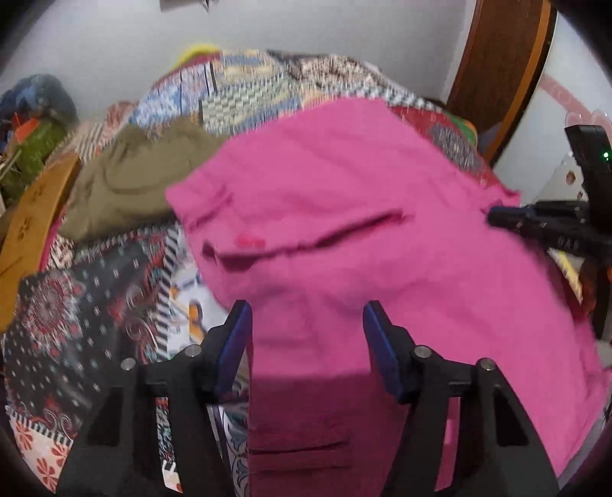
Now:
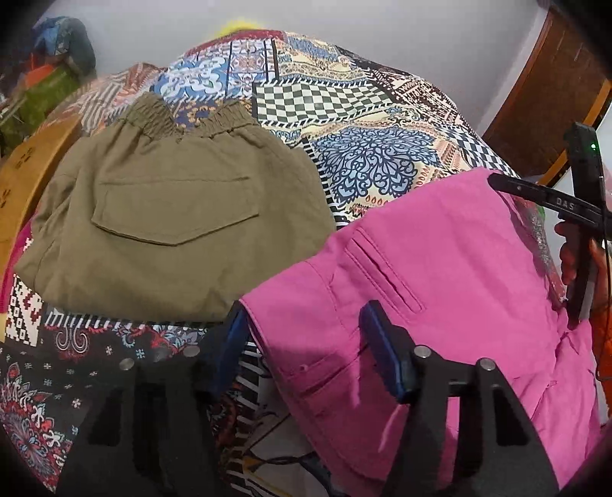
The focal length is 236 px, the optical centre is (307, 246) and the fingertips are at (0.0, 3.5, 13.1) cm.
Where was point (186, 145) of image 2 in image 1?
[154, 147]
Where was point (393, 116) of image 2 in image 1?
[289, 92]
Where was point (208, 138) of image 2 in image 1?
[167, 142]
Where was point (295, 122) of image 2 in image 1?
[229, 119]
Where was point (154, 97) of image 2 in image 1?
[132, 126]
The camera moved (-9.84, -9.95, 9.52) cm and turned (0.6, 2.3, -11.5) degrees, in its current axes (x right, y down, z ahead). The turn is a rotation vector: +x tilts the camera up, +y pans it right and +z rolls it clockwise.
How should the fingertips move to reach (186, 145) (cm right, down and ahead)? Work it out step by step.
Match in image 1: (154, 147)
Lens distortion: too large to triangulate
Depth: about 16.9 cm
Right of the camera: about -10.4 cm
Down from the camera: about -8.7 cm
From the fingertips = (right, down, depth) - fingertips = (-10.4, -8.7, 16.9) - (0.0, 3.5, 13.1) = (-10.4, -12.2, 3.8) cm
Between the fingers? no
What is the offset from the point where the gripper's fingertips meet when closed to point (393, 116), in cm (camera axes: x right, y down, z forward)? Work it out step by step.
Match in image 1: (289, 92)
Lens distortion: too large to triangulate
Depth: about 24.9 cm
Right of the camera: about 10.8 cm
Down from the camera: about -16.4 cm
From the fingertips = (right, down, depth) - fingertips = (10.8, -16.4, 24.9) - (0.0, 3.5, 13.1) = (10.8, -19.9, 11.8) cm
Between the fingers? no
